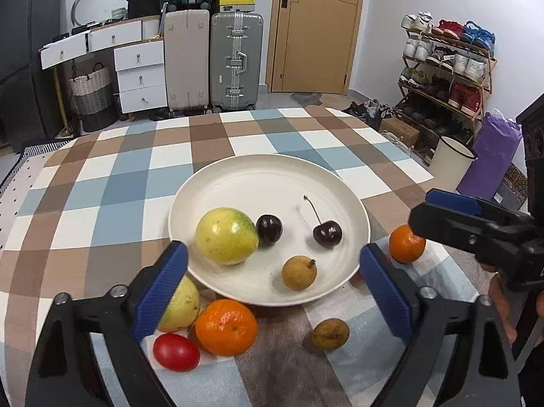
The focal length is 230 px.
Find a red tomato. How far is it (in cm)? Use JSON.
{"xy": [176, 352], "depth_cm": 10.7}
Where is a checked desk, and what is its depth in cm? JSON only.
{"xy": [103, 184], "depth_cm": 26.0}
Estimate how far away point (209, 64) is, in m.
1.380
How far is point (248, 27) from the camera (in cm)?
124.5
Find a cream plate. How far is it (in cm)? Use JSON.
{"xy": [269, 177], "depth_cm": 29.2}
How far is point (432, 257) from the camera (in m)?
0.211
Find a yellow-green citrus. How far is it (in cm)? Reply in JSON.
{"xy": [225, 235], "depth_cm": 16.6}
